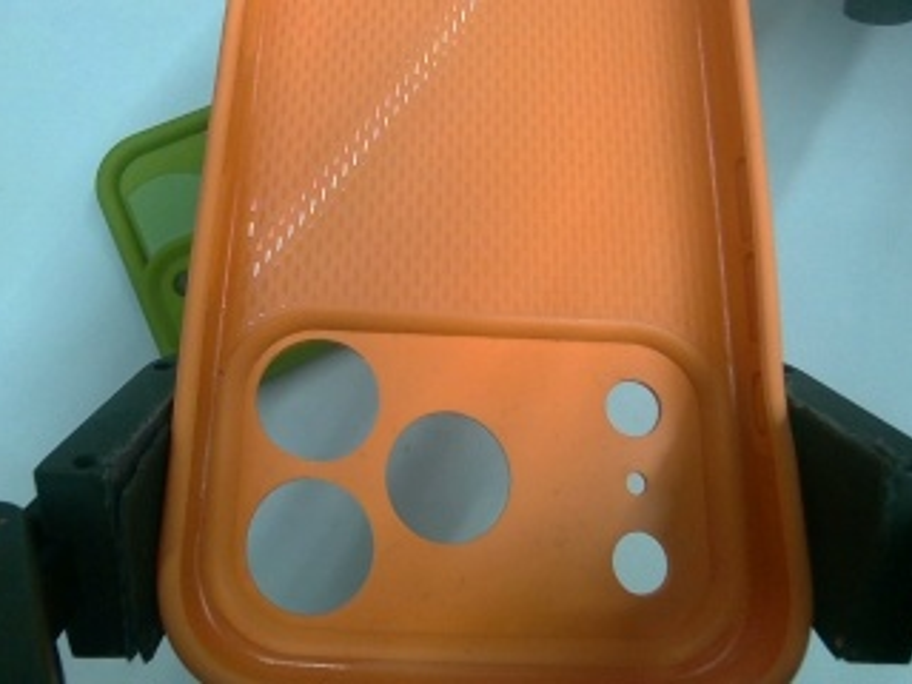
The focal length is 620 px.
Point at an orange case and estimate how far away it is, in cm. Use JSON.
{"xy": [485, 215], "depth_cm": 8.3}
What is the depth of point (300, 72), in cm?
8.6
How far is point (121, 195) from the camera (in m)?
0.164
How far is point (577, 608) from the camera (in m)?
0.072
